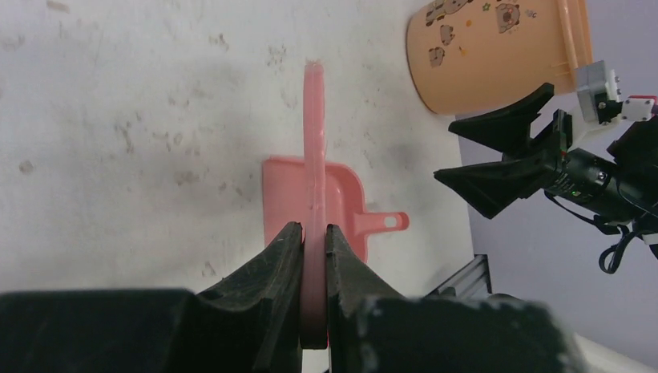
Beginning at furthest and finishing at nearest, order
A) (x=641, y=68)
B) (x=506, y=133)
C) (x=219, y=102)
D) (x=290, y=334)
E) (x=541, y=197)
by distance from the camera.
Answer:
(x=541, y=197), (x=641, y=68), (x=506, y=133), (x=219, y=102), (x=290, y=334)

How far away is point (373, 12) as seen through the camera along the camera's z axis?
0.545 m

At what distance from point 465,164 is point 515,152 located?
40.0 cm

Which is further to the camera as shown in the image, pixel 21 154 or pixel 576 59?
pixel 576 59

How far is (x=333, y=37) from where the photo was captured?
458mm

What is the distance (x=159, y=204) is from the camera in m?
0.264

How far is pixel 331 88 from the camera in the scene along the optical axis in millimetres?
442

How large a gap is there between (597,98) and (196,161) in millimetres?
358

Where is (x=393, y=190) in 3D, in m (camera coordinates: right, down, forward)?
(0.098, 0.006, 0.531)

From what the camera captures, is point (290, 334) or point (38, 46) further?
point (38, 46)

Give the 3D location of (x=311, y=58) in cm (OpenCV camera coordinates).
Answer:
(-2.1, -15.5, 41.9)

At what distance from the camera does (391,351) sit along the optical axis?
1.16 inches

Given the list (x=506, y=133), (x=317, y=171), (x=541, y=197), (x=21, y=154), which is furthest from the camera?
(x=541, y=197)

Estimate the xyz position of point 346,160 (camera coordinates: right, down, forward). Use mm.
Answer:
(23, -33, 452)

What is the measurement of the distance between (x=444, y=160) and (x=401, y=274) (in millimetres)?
280

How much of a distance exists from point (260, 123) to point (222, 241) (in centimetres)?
12.3

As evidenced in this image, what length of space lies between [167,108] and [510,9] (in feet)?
1.562

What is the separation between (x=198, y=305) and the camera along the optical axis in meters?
0.036

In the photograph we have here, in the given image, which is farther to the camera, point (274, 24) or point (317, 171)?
point (274, 24)

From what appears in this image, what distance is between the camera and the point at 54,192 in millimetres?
215

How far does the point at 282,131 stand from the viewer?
371 mm

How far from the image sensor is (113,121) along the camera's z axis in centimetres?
24.6
